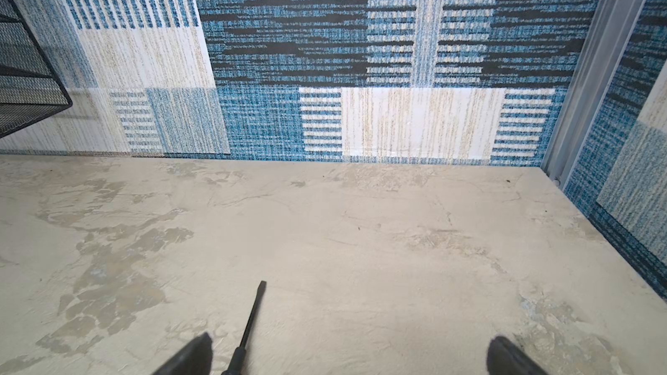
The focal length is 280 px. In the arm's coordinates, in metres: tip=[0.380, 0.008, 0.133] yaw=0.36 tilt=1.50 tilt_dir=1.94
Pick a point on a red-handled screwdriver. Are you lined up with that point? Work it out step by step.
Red-handled screwdriver: pixel (234, 366)
Where the gripper would land, going straight down: below the image
Gap right in the image ≈ -0.083 m
Gap up in the image ≈ 0.062 m
Image right, in the arm's axes = (cos(yaw), sin(yaw)) = (cos(0.36), sin(0.36)) = (0.936, 0.352)
Image up, in the arm's axes = (-sin(yaw), cos(yaw)) = (-0.352, 0.936)
Move = gap right × image right + gap up × image up = -0.083 × (0.936, 0.352) + 0.062 × (-0.352, 0.936) = (-0.100, 0.029) m
Goal = tip + move = (0.380, 0.008) + (-0.100, 0.029) = (0.280, 0.037) m
Distance to move = √((-0.100)² + 0.029²) = 0.104 m
Lined up (within 0.02 m)? 0.104 ≥ 0.02, so no
